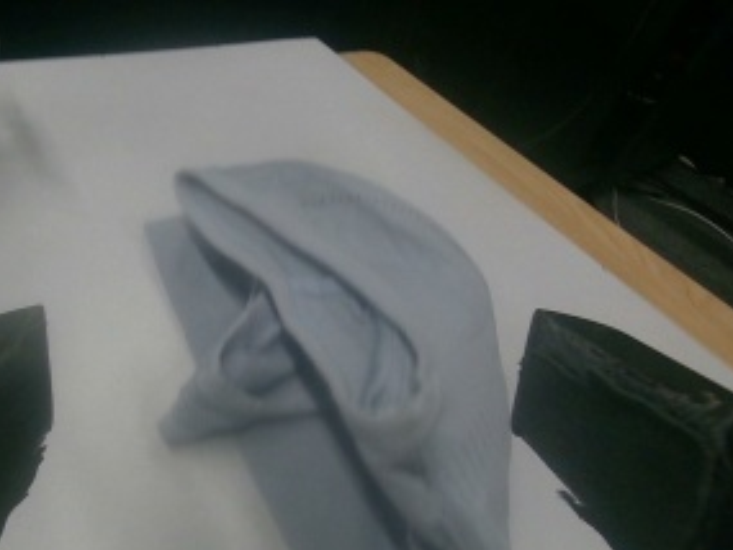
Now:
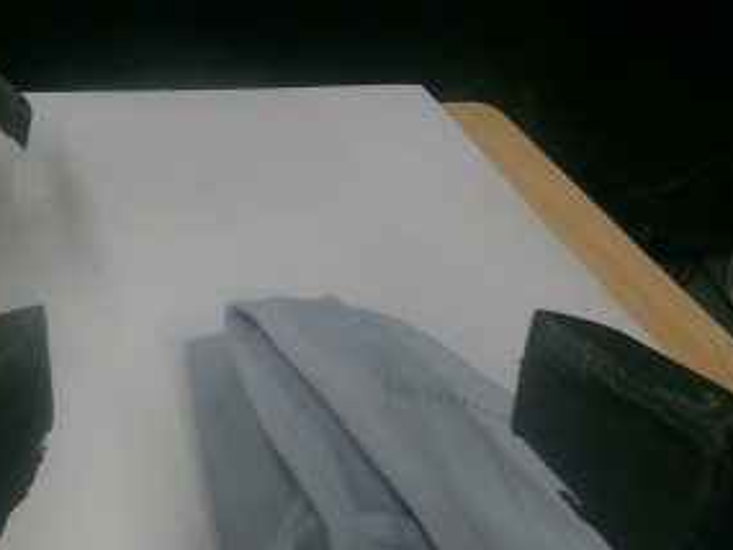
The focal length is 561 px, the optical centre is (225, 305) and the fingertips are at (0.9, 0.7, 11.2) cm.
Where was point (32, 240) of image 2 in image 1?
[2, 169]
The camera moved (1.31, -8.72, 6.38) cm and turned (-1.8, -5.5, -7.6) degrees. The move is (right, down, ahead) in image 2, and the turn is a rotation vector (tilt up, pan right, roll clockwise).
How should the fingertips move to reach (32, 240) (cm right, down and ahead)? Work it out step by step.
Match in image 1: (2, 169)
Lens distortion: small
Without the rotation = (2, 169) rotated by (1.8, 5.5, 7.6) degrees = (81, 131)
Shift in y = 131 - 240 = -109 px
Pixels from centre = 131 - 305 = -174 px
Depth = (focal length * move down - pixels from centre * move ahead) / shift = (561 * (-8.72) - (-174) * 6.38) / (-109) = (-4891.92 - (-1110.12)) / (-109) = -3781.8 / (-109) = 34.7 cm
Right of the camera = (x - centre x) * depth / focal length = (32 - 225) * 34.7 / 561 = -11.9 cm
Down from the camera = (y - centre y) * depth / focal length = (240 - 305) * 34.7 / 561 = -4.0 cm
From the fingertips = (right, down, depth) - fingertips = (-11.9, -4.0, 34.7) - (0.9, 0.7, 11.2) = (-12.8, -4.7, 23.5) cm
Between the fingers? no
